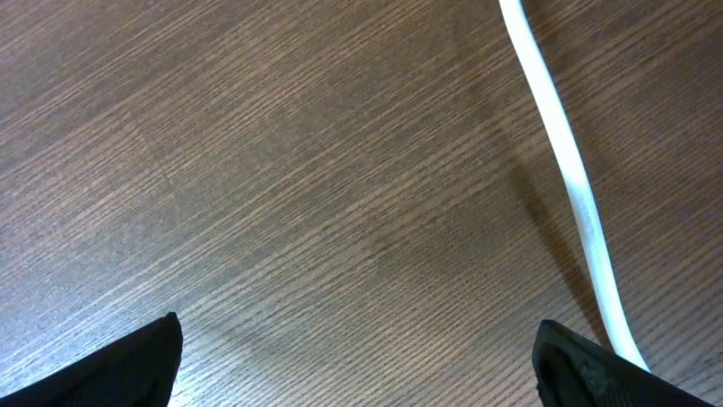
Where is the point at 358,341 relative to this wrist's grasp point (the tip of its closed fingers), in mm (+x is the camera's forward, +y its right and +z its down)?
(63, 0, 25)

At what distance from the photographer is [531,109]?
16.5cm

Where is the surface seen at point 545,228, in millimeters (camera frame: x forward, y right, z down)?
(155, 80, 11)

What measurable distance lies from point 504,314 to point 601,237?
0.048m

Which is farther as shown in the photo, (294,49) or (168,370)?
(294,49)

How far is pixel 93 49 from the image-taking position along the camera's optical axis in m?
0.203

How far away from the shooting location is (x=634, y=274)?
0.485 feet

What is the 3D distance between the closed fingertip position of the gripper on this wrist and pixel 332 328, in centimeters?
6.9

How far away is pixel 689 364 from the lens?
14.0 cm

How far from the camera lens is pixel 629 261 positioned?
0.489 feet

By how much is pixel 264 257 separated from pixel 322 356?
0.168ft

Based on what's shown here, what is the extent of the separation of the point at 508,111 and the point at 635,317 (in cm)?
9.9

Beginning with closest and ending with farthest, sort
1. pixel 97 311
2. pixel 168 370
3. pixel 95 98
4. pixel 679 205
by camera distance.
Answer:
pixel 168 370
pixel 679 205
pixel 97 311
pixel 95 98

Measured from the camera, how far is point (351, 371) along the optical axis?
15.6cm

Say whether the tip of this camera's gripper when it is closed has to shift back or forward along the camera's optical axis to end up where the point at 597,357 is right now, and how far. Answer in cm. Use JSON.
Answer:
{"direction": "back", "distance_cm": 2.3}

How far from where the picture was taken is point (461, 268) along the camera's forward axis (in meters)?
0.157

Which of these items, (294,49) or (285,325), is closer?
(285,325)

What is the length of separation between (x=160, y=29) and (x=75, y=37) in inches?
2.09

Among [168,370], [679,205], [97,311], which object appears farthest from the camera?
[97,311]

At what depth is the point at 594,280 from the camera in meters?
0.141

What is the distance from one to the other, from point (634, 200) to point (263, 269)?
16.4 cm

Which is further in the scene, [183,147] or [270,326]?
[183,147]

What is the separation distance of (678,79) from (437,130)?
107 millimetres

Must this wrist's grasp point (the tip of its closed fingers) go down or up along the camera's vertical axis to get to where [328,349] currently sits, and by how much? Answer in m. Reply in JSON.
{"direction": "down", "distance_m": 0.029}

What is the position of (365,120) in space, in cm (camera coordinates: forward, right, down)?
(17.5, 0.3, -3.9)

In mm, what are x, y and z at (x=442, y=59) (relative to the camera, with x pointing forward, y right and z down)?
(175, 40, -68)

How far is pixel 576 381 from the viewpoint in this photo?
7.7cm
